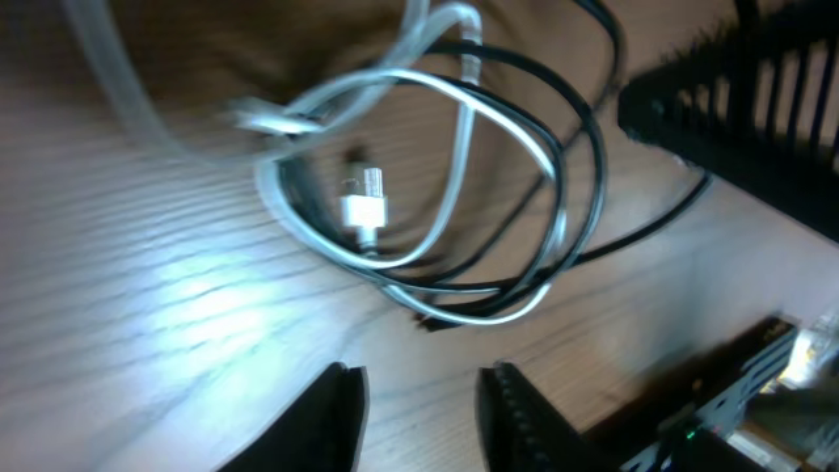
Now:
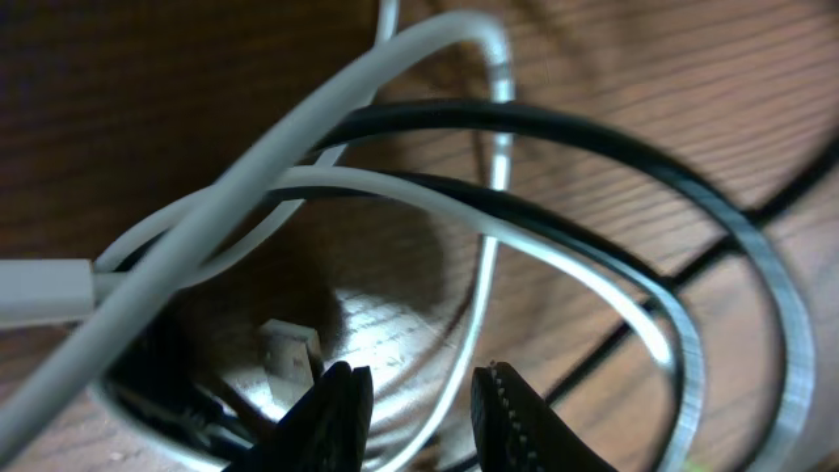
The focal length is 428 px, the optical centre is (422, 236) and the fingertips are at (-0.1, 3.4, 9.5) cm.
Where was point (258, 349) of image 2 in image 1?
[347, 177]
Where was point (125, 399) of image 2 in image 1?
[287, 185]
